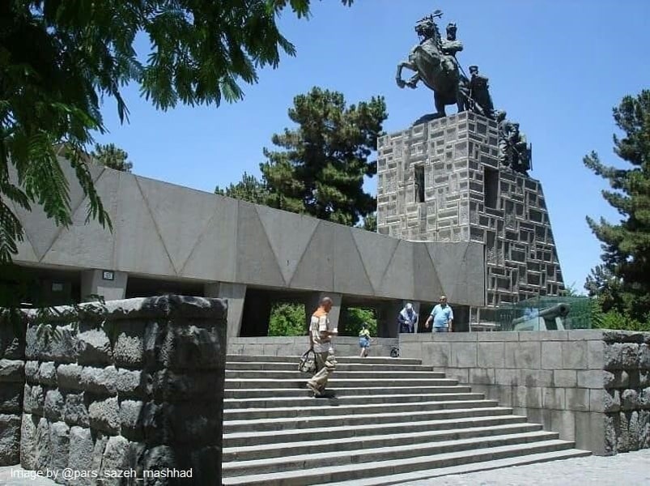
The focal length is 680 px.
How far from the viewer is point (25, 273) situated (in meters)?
2.92

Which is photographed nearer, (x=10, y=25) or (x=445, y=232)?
(x=10, y=25)

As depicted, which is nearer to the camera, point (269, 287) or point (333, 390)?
point (333, 390)

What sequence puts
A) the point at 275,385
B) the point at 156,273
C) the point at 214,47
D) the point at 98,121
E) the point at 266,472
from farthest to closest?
1. the point at 156,273
2. the point at 275,385
3. the point at 266,472
4. the point at 214,47
5. the point at 98,121

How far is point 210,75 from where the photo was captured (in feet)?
12.1

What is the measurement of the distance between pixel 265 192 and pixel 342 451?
1181 inches

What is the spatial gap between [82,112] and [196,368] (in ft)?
9.82

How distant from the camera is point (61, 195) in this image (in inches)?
85.7

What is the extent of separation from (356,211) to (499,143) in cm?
1121

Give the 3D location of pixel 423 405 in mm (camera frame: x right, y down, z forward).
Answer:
(1570, 2580, 10797)

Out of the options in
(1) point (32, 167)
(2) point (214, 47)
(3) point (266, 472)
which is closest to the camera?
(1) point (32, 167)

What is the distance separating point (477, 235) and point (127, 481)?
21253mm

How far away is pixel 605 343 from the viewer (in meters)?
10.4

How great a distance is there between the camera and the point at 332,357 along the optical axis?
9.87 m

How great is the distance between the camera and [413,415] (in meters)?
10.2

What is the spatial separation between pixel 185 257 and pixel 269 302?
6.87m

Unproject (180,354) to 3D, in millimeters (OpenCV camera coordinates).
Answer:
(-1059, 818, 4992)

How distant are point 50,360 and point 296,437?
3.03 metres

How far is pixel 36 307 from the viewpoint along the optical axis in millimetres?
3006

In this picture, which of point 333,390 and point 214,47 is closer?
point 214,47

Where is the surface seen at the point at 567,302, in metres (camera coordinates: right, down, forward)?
(5.56, 1.36, 15.55)

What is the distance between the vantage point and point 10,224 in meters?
2.58

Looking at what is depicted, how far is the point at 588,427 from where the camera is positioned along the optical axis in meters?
10.5
